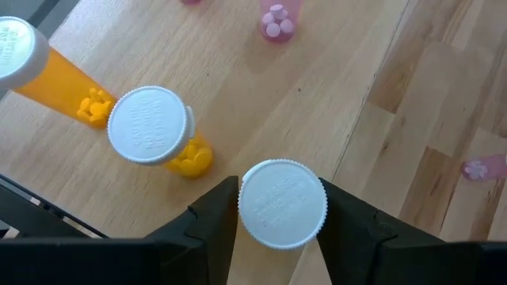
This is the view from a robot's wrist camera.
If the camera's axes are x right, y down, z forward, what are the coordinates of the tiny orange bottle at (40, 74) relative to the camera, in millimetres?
(-82, -27, 97)
